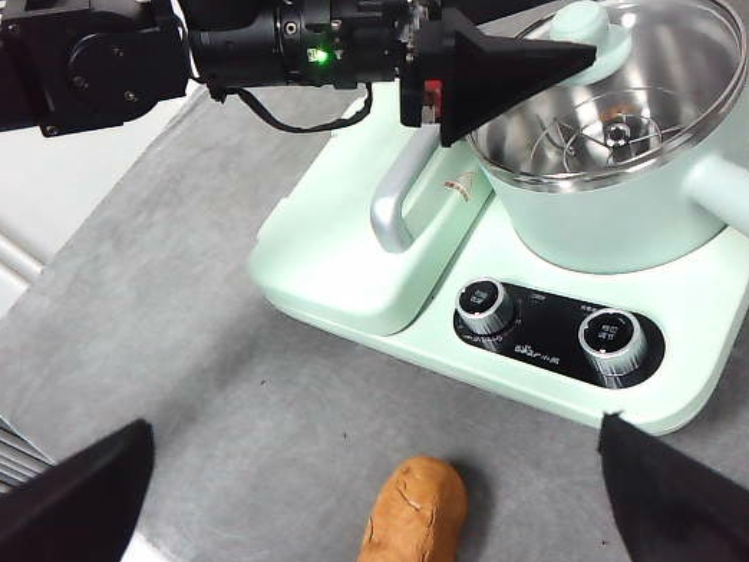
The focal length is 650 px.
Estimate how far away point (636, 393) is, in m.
0.348
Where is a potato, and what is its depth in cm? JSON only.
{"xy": [409, 534], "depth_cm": 37.3}
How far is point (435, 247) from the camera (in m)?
0.449
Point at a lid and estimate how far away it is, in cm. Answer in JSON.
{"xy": [609, 70], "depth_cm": 34.6}
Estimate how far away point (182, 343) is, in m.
0.649
